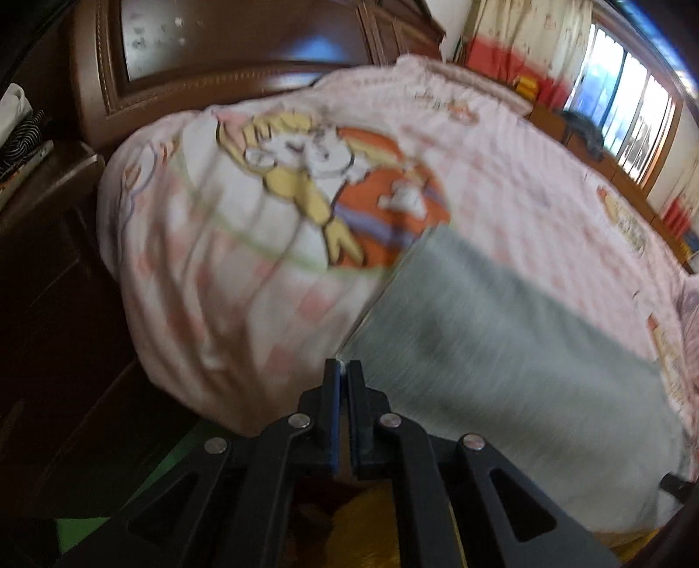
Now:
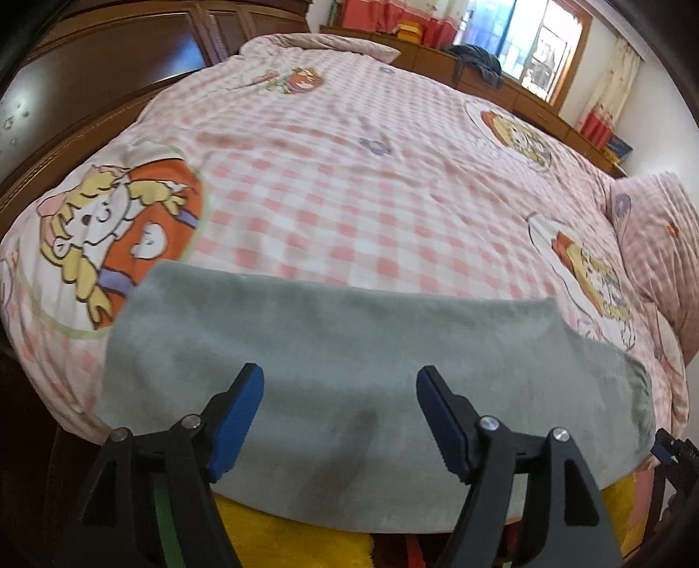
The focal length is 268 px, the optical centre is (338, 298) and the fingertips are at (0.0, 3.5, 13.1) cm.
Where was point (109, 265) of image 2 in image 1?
[350, 205]
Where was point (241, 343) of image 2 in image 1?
[530, 334]
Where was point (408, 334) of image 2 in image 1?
[605, 359]
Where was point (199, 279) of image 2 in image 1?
[487, 261]
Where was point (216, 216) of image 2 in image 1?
[461, 208]
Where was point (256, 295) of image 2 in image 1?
[531, 296]
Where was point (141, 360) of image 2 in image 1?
[442, 323]
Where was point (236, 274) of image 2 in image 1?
[511, 270]
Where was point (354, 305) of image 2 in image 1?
[581, 326]
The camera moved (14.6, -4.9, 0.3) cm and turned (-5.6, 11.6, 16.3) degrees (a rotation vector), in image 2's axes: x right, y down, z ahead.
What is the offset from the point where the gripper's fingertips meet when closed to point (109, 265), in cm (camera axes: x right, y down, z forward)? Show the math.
Match in image 1: (350, 205)
Lens distortion: too large to triangulate
Estimated depth ≈ 16.3 cm
Right of the camera ≈ -19.3 cm
Down from the camera ≈ -2.8 cm
From the fingertips = (right, down, depth) - fingertips = (-19.3, -2.8, 16.3) - (0.0, 3.5, 13.1) = (-19.3, -6.3, 3.2) cm
Is that point where the fingertips would close? no
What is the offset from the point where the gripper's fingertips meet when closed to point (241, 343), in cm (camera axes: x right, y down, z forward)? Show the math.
Match in image 1: (530, 334)
Lens distortion: too large to triangulate
Estimated depth ≈ 15.2 cm
Right of the camera ≈ -5.9 cm
Down from the camera ≈ 2.7 cm
From the fingertips = (right, down, depth) - fingertips = (-5.9, 2.7, 15.2) - (0.0, 3.5, 13.1) = (-5.9, -0.8, 2.1) cm
Is that point where the fingertips would close? no
